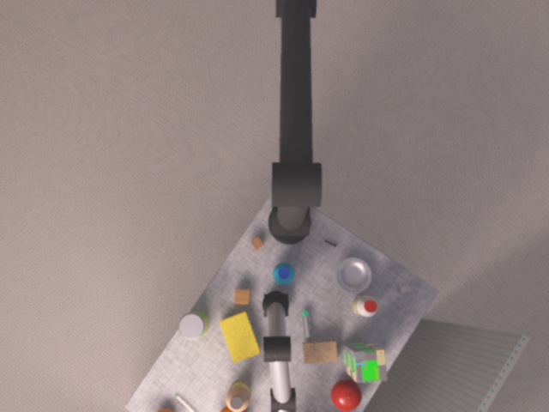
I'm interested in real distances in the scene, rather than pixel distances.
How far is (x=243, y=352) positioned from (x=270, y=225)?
334mm

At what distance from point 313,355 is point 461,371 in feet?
1.552

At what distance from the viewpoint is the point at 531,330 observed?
247.4 cm

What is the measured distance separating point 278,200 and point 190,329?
0.494 m

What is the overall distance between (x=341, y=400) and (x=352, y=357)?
15.4 cm

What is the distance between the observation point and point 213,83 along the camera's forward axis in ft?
8.615

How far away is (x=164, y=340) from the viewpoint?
246.3 centimetres

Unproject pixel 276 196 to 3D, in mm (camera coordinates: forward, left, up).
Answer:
(1125, -4, 19)

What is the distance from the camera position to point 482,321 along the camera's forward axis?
2479 mm

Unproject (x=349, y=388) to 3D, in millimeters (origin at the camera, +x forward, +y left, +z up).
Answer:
(1488, -186, -453)

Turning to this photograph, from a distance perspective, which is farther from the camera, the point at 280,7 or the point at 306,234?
the point at 306,234

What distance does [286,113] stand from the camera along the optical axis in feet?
3.973

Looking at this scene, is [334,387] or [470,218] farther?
[470,218]

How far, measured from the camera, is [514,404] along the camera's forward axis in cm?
243.0

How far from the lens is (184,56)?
264.4 cm

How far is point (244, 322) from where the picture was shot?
1539mm

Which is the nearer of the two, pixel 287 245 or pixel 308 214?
pixel 308 214
